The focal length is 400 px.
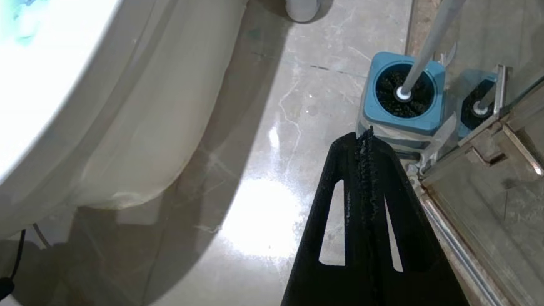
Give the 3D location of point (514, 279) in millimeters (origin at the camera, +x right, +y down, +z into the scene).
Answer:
(323, 169, 496)

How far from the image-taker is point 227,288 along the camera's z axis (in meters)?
0.634

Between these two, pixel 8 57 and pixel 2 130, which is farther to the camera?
pixel 8 57

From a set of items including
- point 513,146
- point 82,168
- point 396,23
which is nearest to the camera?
point 513,146

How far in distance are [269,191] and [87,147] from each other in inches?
14.01

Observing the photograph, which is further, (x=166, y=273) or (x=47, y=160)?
(x=166, y=273)

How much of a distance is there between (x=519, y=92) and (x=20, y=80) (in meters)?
0.368

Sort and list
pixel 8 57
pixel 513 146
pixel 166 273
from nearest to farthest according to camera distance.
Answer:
pixel 513 146 < pixel 8 57 < pixel 166 273

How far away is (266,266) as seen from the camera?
2.099 ft

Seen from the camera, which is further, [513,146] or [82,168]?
[82,168]

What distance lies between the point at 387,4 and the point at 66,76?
0.635 meters

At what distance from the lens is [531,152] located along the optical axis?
1.036 feet

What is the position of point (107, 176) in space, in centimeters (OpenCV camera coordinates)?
(-17.7, 2.6, 46.1)

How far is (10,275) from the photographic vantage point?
67.6 cm

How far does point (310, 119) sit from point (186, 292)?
34.6cm

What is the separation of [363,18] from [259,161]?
13.24 inches

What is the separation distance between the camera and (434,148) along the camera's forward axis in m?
0.527

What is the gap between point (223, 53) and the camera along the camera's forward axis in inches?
27.90

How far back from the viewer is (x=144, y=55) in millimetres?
376

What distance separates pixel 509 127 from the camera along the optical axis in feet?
1.054

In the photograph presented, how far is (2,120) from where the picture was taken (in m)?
0.278

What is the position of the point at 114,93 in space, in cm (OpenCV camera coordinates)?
(-12.8, -4.9, 34.9)

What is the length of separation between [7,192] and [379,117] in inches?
15.29
